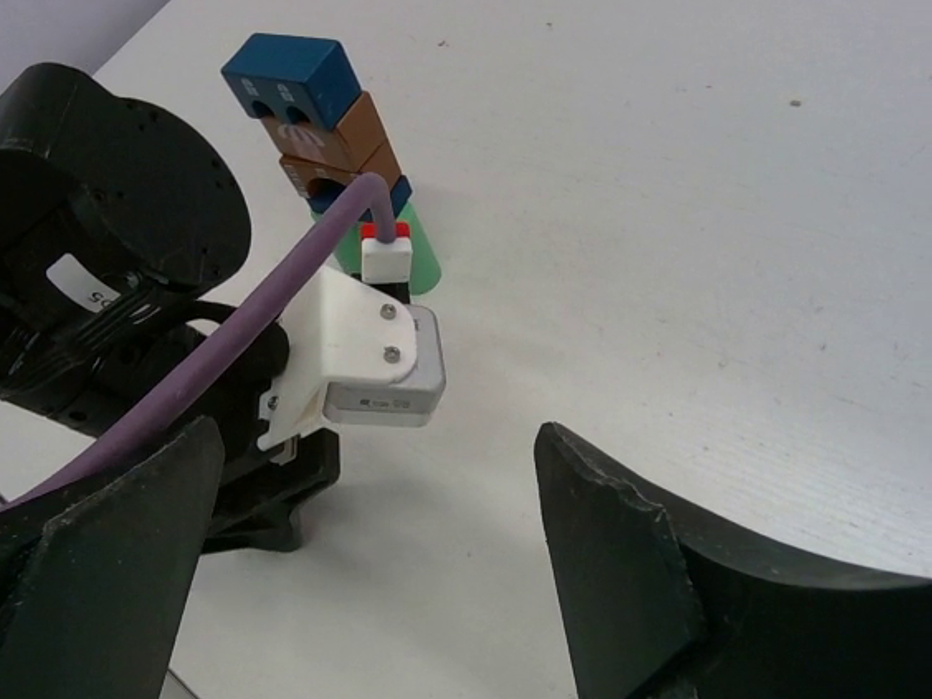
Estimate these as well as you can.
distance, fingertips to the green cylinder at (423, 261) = 0.27 m
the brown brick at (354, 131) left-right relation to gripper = left
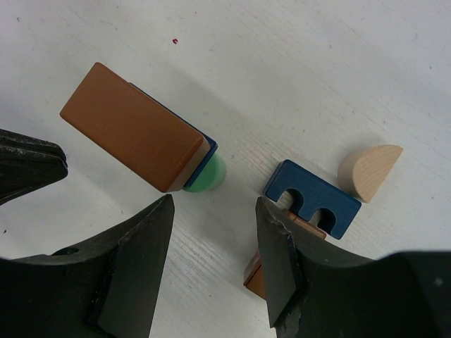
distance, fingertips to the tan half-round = 0.11 m
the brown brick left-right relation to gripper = left
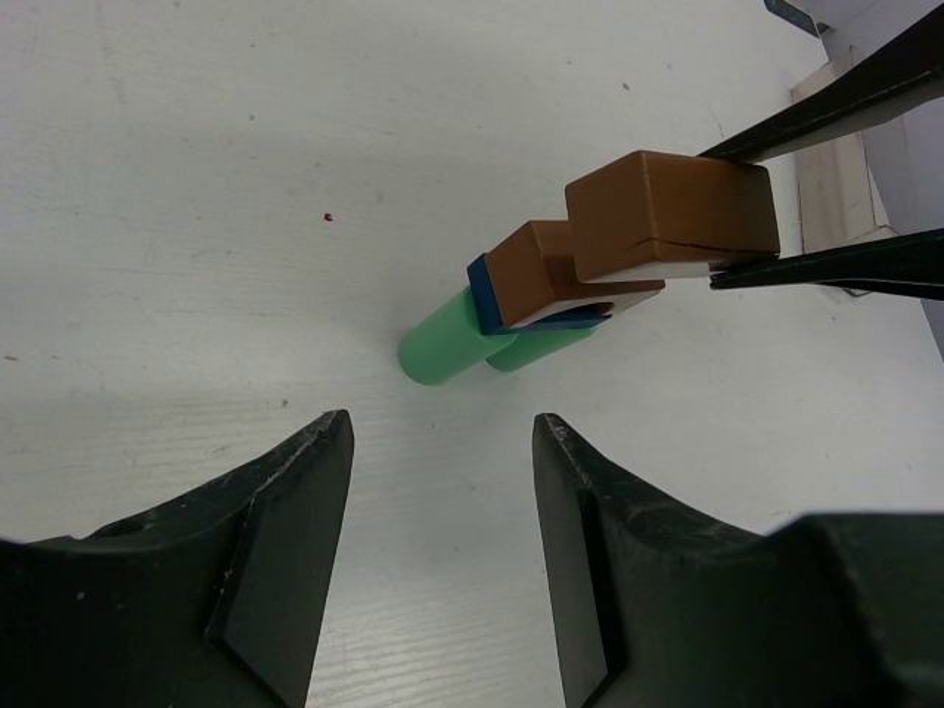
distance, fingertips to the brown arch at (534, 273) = 0.07 m
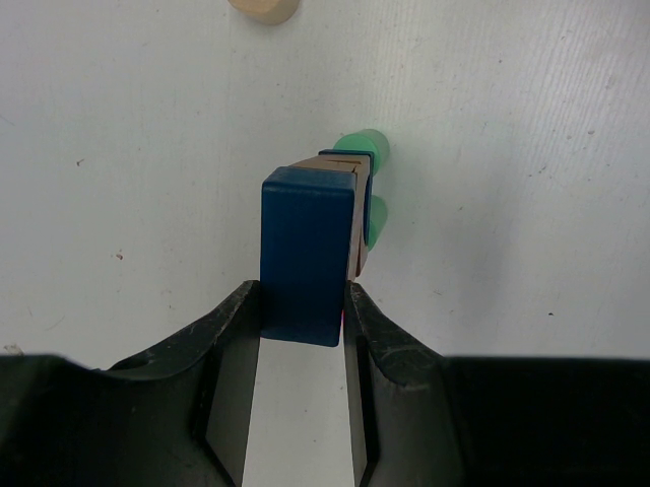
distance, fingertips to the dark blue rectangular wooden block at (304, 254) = 0.02 m
